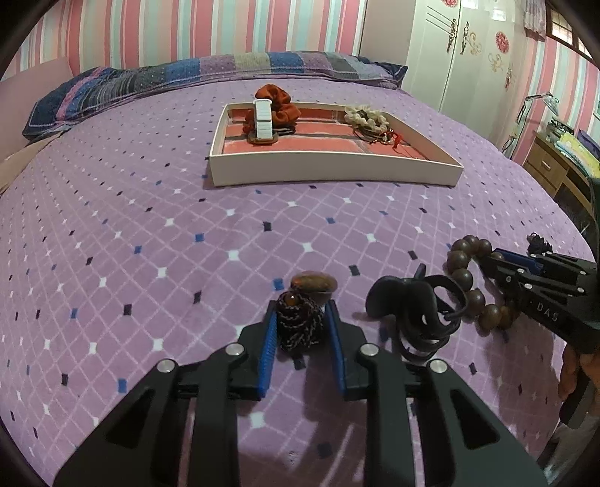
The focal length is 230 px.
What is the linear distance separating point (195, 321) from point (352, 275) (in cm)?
10.3

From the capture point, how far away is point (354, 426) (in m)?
0.086

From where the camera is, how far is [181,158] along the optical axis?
255 mm

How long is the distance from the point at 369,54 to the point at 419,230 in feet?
5.794

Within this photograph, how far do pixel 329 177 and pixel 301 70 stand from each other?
1010mm

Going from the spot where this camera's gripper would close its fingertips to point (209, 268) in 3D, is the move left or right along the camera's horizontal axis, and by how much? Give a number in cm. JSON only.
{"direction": "left", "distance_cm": 6.0}

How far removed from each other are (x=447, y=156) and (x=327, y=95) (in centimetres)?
47.4

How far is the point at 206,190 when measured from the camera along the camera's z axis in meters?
0.203

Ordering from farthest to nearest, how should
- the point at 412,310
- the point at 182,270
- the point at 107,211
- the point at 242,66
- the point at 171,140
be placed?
the point at 242,66 > the point at 171,140 > the point at 107,211 > the point at 182,270 > the point at 412,310

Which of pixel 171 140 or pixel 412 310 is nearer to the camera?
pixel 412 310

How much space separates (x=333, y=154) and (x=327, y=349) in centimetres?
17.5

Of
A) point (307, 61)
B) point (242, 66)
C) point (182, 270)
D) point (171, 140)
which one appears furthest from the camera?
point (307, 61)

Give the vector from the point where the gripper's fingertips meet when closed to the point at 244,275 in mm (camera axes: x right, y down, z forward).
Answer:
(-35, -16, 12)

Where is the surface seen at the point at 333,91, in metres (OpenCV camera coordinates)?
(0.116, -0.539, 0.673)

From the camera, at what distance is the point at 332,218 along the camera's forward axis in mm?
189

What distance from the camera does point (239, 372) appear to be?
6.7 centimetres

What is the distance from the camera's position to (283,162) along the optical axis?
20.8cm

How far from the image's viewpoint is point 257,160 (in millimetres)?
201

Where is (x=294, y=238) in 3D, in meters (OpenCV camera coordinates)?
(-0.005, -0.006, 0.169)

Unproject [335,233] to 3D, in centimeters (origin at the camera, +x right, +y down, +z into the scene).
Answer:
(2.6, -0.9, 17.7)

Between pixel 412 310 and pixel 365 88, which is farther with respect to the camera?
pixel 365 88

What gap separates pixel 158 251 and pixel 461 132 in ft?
2.911

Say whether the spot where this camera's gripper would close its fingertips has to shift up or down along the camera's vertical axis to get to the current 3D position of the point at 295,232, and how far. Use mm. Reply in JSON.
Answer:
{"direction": "up", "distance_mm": 45}

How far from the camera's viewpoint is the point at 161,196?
194 mm

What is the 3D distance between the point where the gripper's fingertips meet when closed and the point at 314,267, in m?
0.032

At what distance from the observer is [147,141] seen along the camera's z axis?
305 millimetres

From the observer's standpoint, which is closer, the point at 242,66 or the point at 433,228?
the point at 433,228
